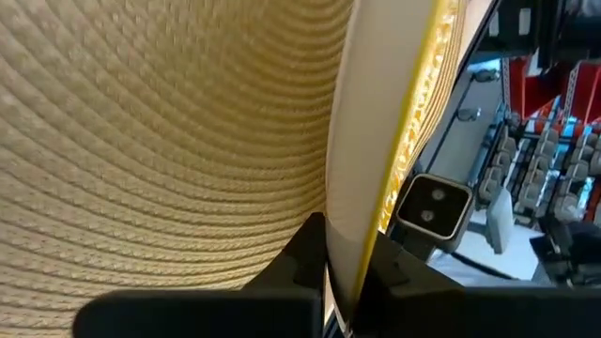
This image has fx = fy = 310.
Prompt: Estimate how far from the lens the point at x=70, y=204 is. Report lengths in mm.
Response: 86 millimetres

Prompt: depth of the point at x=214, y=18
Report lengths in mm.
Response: 99 millimetres

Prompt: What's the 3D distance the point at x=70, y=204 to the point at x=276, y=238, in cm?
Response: 8.4 centimetres

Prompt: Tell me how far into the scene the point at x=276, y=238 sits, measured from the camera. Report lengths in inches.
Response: 5.7 inches

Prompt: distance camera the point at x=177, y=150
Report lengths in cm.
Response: 10.3 centimetres

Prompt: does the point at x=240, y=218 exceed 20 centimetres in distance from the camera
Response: No

